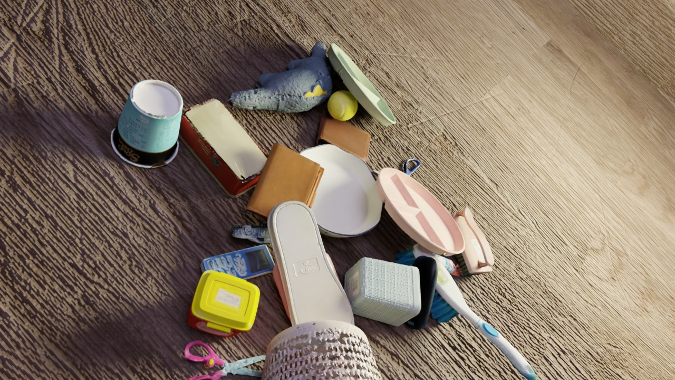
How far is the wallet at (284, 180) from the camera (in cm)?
84.9
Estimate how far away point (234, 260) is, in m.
0.774
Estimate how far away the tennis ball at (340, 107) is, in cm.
104.4
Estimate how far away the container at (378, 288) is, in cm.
85.6
